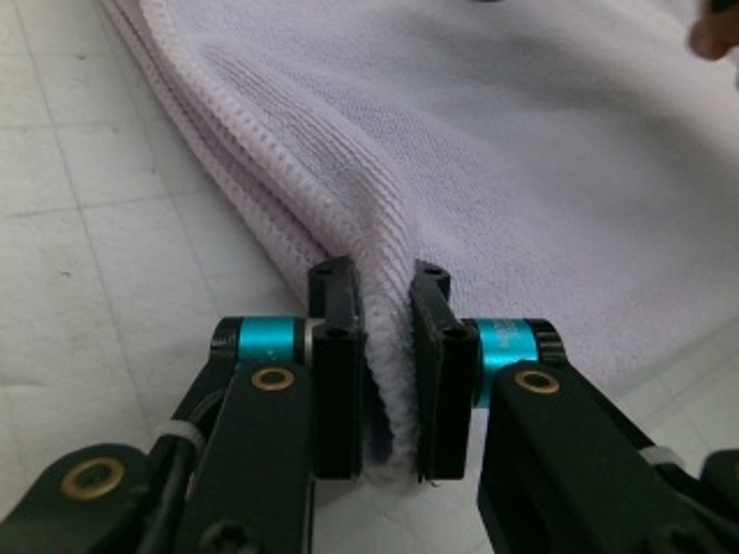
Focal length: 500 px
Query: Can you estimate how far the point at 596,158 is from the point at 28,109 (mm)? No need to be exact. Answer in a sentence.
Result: The segment joining the point at 28,109 and the point at 596,158 has a length of 199 mm.
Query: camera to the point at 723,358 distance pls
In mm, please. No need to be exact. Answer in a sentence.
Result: From the lens, the point at 723,358 is about 181 mm away.
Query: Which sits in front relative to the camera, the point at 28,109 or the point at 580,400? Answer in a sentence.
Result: Comparing how far the point at 28,109 and the point at 580,400 are from the camera, the nearer is the point at 580,400.
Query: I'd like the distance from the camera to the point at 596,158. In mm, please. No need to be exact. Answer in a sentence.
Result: The point at 596,158 appears at a camera distance of 212 mm.
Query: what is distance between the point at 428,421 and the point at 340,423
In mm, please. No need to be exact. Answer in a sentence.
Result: The segment joining the point at 428,421 and the point at 340,423 has a length of 14 mm.
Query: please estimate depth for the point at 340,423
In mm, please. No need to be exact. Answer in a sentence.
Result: In this image, the depth of the point at 340,423 is roughly 76 mm.
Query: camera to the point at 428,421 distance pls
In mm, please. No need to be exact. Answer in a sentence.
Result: The distance between the lens and the point at 428,421 is 80 mm.
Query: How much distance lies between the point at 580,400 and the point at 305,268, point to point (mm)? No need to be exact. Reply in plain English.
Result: Straight-line distance, the point at 580,400 to the point at 305,268: 55 mm.
